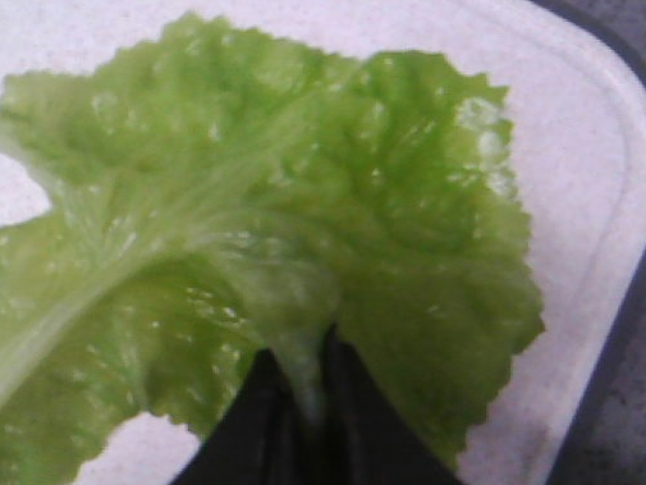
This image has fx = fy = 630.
<question>How long would a straight line from the surface at (253, 467) to the surface at (102, 227) be?
[A] 24.1 cm
[B] 6.7 cm
[C] 15.7 cm
[D] 10.3 cm</question>
<answer>B</answer>
<question>Which is further off, the surface at (253, 467) or the surface at (58, 392)?
[A] the surface at (58, 392)
[B] the surface at (253, 467)</question>
<answer>A</answer>
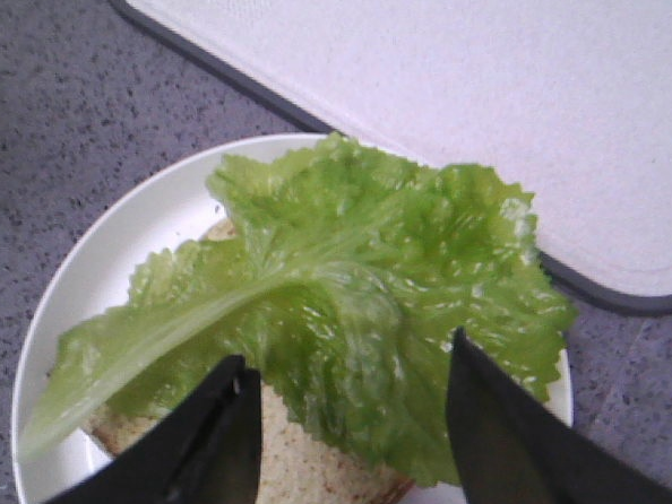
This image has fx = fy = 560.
<question>How long would a straight line from the surface at (629, 23) to the surface at (461, 276) be?
[A] 26.5 cm
[B] 17.5 cm</question>
<answer>B</answer>
<question>Which is further off, the surface at (440, 151) or the surface at (461, 276)?
[A] the surface at (461, 276)
[B] the surface at (440, 151)</question>
<answer>B</answer>
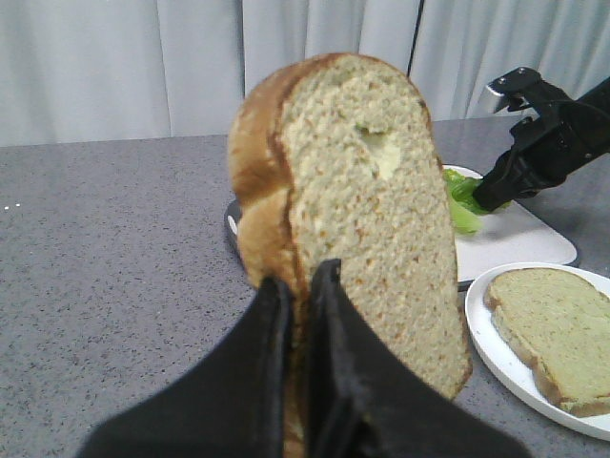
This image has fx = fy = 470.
<question>How long would a straight line from the surface at (457, 383) to the surface at (131, 29) be?
[A] 8.3 cm
[B] 31.9 cm
[C] 16.3 cm
[D] 62.6 cm</question>
<answer>D</answer>
<question>Which is further off, the surface at (211, 92) or the surface at (550, 401)?
[A] the surface at (550, 401)
[B] the surface at (211, 92)</question>
<answer>B</answer>
